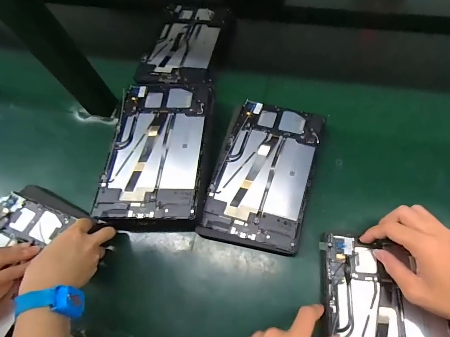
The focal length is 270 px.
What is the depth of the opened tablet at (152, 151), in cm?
42.6
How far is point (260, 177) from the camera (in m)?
0.423
